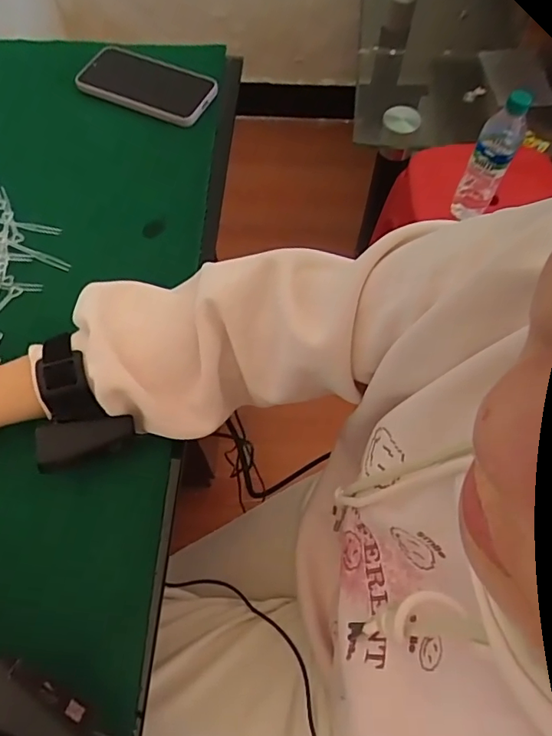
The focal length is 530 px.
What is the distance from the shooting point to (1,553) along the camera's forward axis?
0.455 m

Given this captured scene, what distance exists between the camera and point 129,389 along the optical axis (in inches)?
15.29

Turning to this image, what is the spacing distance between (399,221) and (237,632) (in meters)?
0.818

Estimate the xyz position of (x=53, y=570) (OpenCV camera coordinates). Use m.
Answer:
(-0.199, 0.180, 0.471)

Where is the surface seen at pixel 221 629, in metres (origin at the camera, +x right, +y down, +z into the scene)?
(-0.055, 0.264, 0.534)

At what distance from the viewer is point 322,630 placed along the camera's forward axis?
47.8 centimetres

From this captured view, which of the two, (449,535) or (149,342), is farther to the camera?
(149,342)

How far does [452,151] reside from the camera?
0.967 m

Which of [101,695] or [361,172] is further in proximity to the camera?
[361,172]

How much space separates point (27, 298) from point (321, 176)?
119.7 cm

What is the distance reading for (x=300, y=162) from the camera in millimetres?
1524

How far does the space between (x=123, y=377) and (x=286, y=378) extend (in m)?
0.120

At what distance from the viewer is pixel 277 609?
55.9cm

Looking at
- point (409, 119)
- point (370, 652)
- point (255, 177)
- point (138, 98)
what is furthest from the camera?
point (255, 177)

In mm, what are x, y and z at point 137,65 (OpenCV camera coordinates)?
(-165, -361, 631)

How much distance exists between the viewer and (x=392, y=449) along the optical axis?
0.341 metres

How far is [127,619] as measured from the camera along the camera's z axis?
0.484 m

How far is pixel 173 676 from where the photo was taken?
0.498 meters

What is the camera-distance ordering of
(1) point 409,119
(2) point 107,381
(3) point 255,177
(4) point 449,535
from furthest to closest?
(3) point 255,177 → (1) point 409,119 → (2) point 107,381 → (4) point 449,535

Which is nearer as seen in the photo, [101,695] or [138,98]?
[101,695]

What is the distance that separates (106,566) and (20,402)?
0.183 metres

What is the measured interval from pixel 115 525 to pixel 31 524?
71 millimetres

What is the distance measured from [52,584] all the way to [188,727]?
17.8 centimetres
